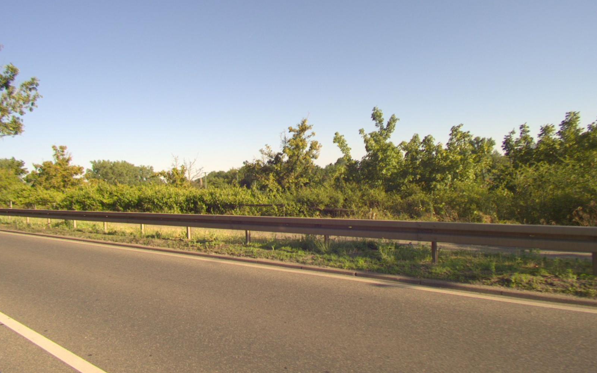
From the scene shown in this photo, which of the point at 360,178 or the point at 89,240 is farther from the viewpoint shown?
the point at 360,178

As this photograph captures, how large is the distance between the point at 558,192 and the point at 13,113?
92.0 feet

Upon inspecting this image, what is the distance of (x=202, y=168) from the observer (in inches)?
994

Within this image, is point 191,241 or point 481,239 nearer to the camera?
point 481,239

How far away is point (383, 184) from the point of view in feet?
43.1

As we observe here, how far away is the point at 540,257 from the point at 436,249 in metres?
1.61

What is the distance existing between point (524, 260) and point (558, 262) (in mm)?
453

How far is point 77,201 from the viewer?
798 inches

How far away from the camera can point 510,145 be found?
41.6ft

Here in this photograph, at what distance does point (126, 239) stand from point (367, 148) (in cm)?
922

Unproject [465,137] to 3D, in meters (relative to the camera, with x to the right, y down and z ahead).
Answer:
(4.74, -1.37, 10.82)

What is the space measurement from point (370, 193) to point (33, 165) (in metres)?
28.5

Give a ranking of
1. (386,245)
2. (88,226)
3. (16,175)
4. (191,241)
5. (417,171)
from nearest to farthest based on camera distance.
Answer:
(386,245), (191,241), (417,171), (88,226), (16,175)

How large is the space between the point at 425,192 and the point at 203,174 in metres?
17.9

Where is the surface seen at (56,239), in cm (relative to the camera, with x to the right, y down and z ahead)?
(-755, 161, 1124)

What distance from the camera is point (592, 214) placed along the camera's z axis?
829 centimetres

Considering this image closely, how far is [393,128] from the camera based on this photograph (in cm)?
1443

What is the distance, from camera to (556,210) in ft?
29.2

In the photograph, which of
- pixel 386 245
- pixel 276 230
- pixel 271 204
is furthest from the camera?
pixel 271 204

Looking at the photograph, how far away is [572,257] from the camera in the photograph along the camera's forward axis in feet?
21.8

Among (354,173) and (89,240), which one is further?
(354,173)

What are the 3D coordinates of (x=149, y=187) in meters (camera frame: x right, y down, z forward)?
(-7.62, 0.04, 18.63)

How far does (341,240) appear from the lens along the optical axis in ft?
28.5
